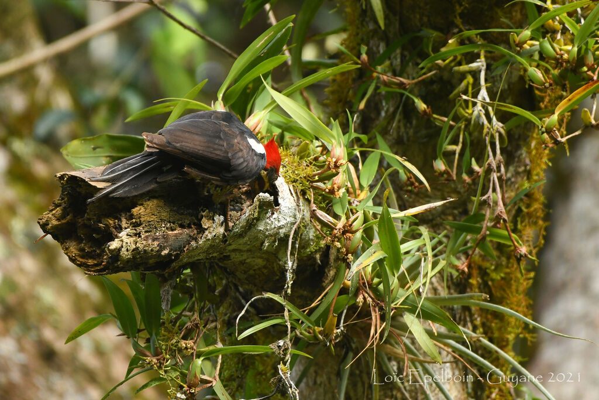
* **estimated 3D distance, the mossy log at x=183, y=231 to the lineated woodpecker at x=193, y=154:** 11 centimeters
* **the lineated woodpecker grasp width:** 9 centimeters
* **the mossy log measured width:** 13 centimeters
